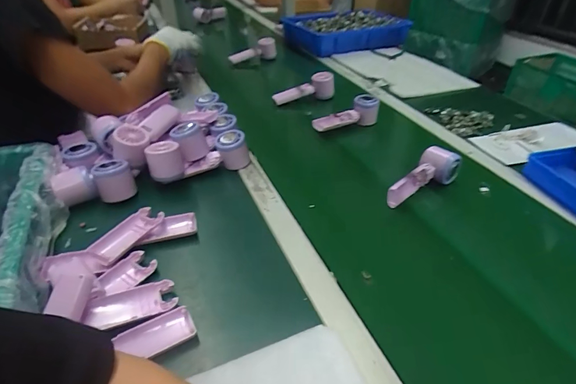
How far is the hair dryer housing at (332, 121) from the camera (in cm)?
80.6
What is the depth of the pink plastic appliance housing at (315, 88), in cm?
96.2
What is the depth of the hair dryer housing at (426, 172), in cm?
60.2
